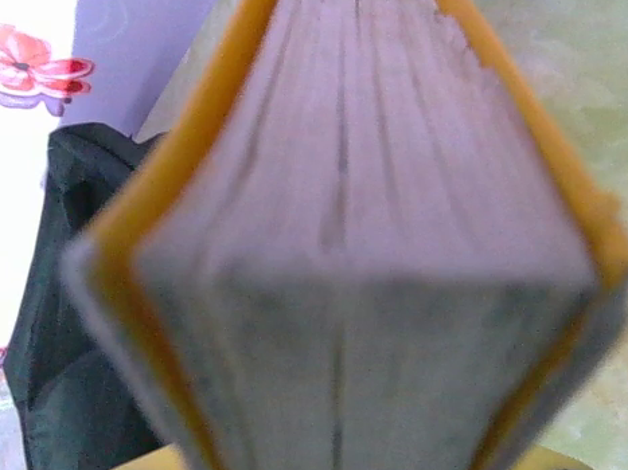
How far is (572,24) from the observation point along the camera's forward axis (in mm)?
225

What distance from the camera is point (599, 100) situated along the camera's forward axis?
0.214m

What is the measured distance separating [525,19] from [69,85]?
42.1cm

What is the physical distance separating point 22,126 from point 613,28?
0.510 m

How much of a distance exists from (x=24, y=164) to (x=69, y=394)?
0.302 m

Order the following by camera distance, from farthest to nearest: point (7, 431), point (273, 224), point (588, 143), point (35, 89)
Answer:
point (7, 431) → point (35, 89) → point (588, 143) → point (273, 224)

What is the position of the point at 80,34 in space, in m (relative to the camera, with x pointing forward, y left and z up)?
(0.462, 0.207, 0.178)

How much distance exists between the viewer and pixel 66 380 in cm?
35.1

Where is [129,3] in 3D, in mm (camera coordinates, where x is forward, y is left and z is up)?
(456, 162, 204)

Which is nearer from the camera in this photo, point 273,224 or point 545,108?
point 273,224

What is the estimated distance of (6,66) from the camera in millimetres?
462

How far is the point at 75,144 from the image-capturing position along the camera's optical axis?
0.377 meters

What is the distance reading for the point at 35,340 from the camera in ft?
1.255

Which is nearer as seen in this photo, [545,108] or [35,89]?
[545,108]

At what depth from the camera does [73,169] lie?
1.278ft

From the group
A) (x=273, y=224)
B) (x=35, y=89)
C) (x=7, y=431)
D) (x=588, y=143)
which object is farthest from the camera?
(x=7, y=431)

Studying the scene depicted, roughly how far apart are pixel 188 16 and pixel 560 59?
36.4cm

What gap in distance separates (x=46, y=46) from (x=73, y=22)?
0.034 m

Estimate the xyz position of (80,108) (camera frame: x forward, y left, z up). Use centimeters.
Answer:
(52.0, 23.1, 12.6)

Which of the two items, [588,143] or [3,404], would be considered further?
[3,404]

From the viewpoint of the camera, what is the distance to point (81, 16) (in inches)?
17.72

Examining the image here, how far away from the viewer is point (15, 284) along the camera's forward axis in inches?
27.00

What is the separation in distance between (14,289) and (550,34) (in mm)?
699
